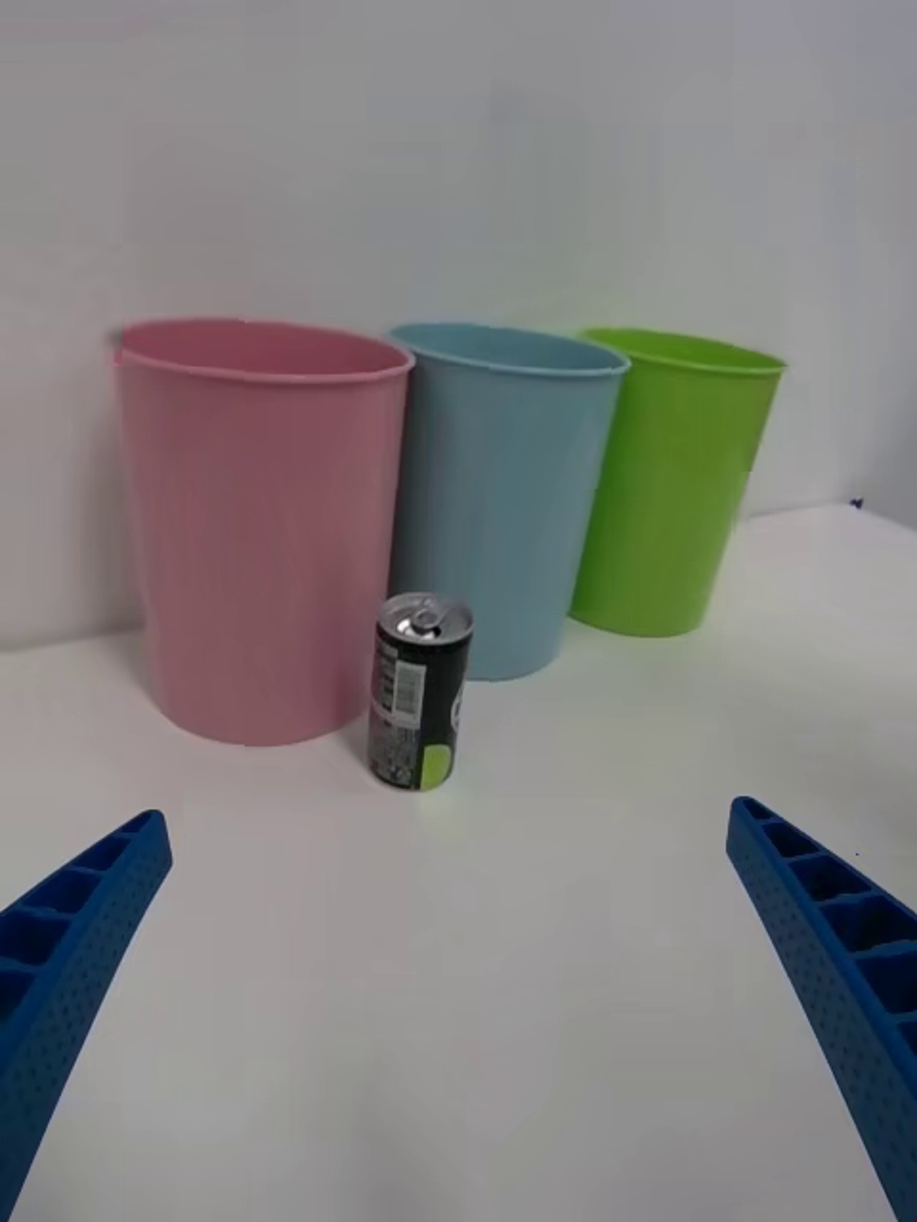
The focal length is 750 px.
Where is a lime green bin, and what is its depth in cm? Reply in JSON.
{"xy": [686, 434], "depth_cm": 54.6}
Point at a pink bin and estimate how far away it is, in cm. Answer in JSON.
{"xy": [262, 499], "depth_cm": 38.0}
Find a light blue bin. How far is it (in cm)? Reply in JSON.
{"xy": [501, 461], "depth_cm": 46.3}
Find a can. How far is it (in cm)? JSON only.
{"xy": [421, 655], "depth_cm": 39.0}
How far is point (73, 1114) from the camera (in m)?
0.262
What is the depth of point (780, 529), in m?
0.894
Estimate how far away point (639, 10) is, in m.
0.535
